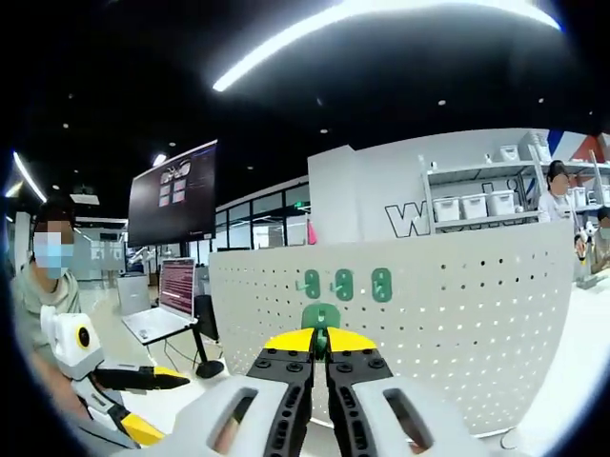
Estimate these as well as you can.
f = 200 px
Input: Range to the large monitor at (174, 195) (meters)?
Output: 0.612m
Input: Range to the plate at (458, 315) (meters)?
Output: 0.183m
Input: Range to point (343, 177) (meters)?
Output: 2.837m
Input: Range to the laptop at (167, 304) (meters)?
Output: 0.686m
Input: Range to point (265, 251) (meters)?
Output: 0.341m
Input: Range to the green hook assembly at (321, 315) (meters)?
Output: 0.123m
